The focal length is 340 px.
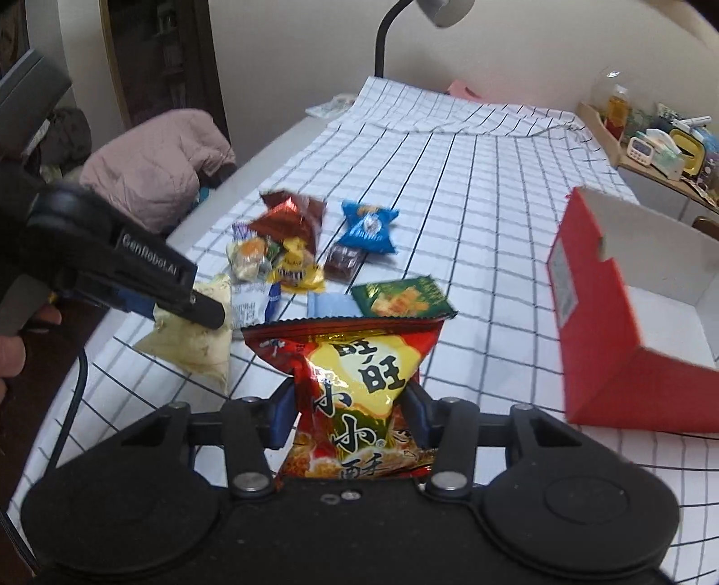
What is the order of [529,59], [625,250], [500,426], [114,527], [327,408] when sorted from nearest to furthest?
1. [114,527]
2. [500,426]
3. [327,408]
4. [625,250]
5. [529,59]

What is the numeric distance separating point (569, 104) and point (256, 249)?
42.86 inches

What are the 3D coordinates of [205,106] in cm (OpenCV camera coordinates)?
(-125.9, -154.9, 226.2)

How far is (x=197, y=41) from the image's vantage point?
1.838 metres

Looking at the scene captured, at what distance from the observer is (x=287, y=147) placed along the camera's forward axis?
615 mm

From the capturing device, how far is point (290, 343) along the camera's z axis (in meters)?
0.138

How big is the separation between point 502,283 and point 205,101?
111.75 inches

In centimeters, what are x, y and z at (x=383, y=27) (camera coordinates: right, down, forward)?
(6.9, -71.1, 69.3)

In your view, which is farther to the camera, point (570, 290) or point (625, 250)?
point (625, 250)

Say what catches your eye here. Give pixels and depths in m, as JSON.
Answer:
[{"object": "checked tablecloth", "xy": [472, 216], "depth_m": 0.433}, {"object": "red cardboard box", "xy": [630, 333], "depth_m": 0.163}, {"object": "red-and-yellow rice-cracker bag", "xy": [354, 374], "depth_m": 0.126}]

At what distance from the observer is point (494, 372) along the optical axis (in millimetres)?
267

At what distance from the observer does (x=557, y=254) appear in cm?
32.6

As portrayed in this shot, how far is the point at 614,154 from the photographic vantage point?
616 millimetres

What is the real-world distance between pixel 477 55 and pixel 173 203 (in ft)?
3.318

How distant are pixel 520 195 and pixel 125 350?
57.9 cm

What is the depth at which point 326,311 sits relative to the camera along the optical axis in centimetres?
28.8

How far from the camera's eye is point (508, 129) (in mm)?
712

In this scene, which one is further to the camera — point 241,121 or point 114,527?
point 241,121
